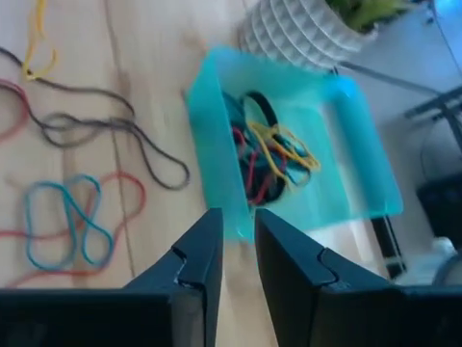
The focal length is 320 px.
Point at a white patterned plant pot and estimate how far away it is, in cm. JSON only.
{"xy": [293, 30], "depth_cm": 35.3}
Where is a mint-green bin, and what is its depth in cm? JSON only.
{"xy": [350, 192], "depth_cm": 44.5}
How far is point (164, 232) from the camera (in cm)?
27.7
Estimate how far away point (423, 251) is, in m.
2.167
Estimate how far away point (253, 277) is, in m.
0.313
